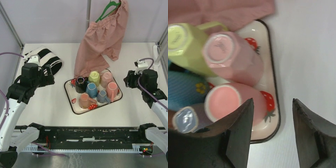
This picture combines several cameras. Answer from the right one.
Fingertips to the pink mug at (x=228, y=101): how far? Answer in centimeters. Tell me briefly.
roughly 9.2 cm
